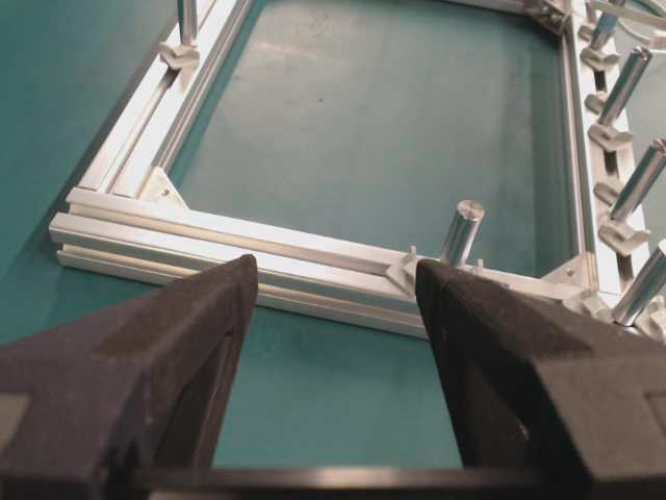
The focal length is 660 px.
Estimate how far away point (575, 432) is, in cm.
7.1
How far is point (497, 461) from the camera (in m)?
0.114
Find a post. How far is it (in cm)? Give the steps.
Location: (463, 229)
Edges: (450, 229), (475, 237)
Size in pixels = sqrt((475 - 450)**2 + (237 - 229)**2) = 26 px
Real size ~ 1.1 cm
Distance = focal length * real size / size in pixels = 660 * 1.1 / 26 = 27.9 cm
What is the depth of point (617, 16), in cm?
44.9
